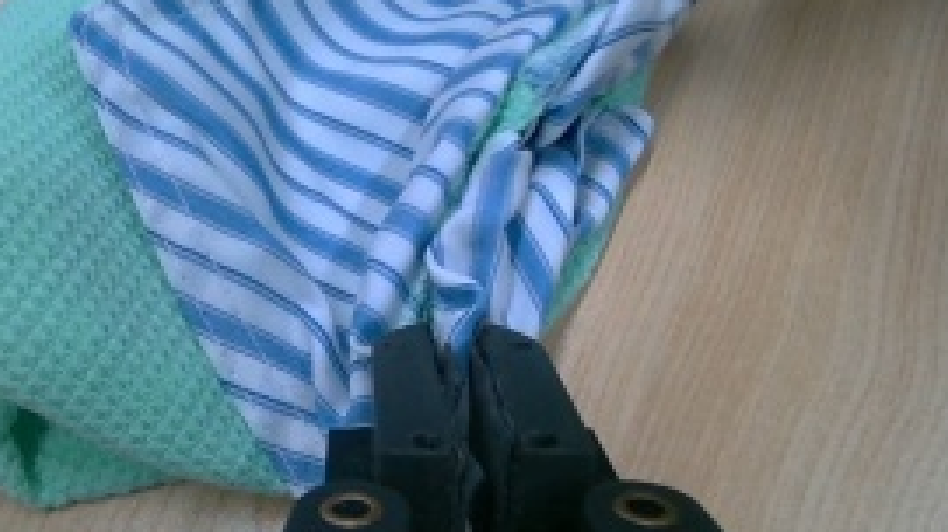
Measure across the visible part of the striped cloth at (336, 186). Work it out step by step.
Real size: about 9.2 cm
Opposite edges: (161, 262), (656, 50)
Apparent size = sqrt((656 - 161)^2 + (262 - 50)^2) = 538 px
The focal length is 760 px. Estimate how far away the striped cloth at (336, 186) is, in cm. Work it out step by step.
Distance = focal length * real size / apparent size = 760 * 9.2 / 538 = 13.0 cm
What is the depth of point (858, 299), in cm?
13.3
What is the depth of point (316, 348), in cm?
10.6
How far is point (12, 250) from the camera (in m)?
0.110
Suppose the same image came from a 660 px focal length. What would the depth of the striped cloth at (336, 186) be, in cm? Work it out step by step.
Distance = focal length * real size / apparent size = 660 * 9.2 / 538 = 11.3 cm
